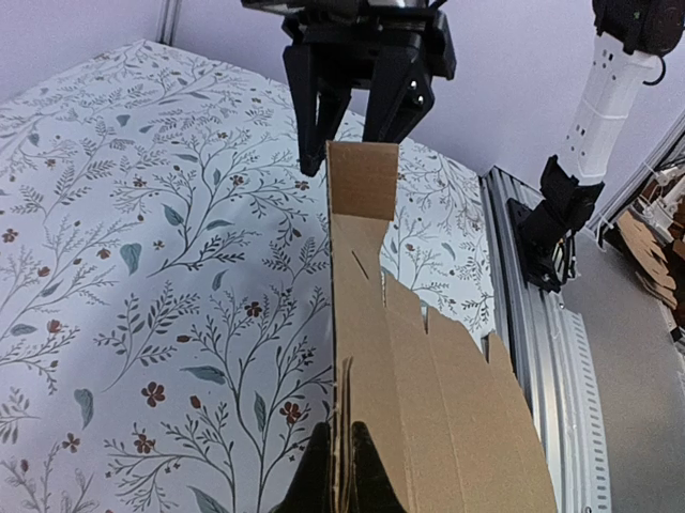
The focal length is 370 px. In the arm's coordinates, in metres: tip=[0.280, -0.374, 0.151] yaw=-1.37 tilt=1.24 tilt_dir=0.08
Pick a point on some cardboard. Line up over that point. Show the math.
Cardboard: pixel (445, 416)
Going straight down, the gripper lands at: (258, 490)
Error right in the picture ≈ 0.121 m
Error up in the picture ≈ 0.055 m
Picture right, in the arm's axes = (cos(yaw), sin(yaw)) = (cos(-1.37), sin(-1.37)) = (0.199, -0.980)
Picture up, in the arm's axes = (-sin(yaw), cos(yaw)) = (0.980, 0.199)
Move = error right × picture right + error up × picture up = 0.121 × (0.199, -0.980) + 0.055 × (0.980, 0.199) = (0.078, -0.108) m
Target = tip + move = (0.280, -0.374) + (0.078, -0.108) = (0.358, -0.482) m
Length of the move = √(0.078² + (-0.108)²) = 0.133 m
Lined up to begin with (within 0.02 m)? 0.133 ≥ 0.02, so no
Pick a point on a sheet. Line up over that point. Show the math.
Sheet: pixel (167, 344)
Going straight down, the gripper lands at: (258, 490)
Error right in the picture ≈ -0.079 m
Error up in the picture ≈ 0.090 m
Picture right, in the arm's axes = (cos(yaw), sin(yaw)) = (cos(-1.37), sin(-1.37)) = (0.199, -0.980)
Picture up, in the arm's axes = (-sin(yaw), cos(yaw)) = (0.980, 0.199)
Move = error right × picture right + error up × picture up = -0.079 × (0.199, -0.980) + 0.090 × (0.980, 0.199) = (0.072, 0.095) m
Target = tip + move = (0.280, -0.374) + (0.072, 0.095) = (0.352, -0.279) m
Length of the move = √(0.072² + 0.095²) = 0.119 m
Lined up to begin with (within 0.02 m)? 0.119 ≥ 0.02, so no
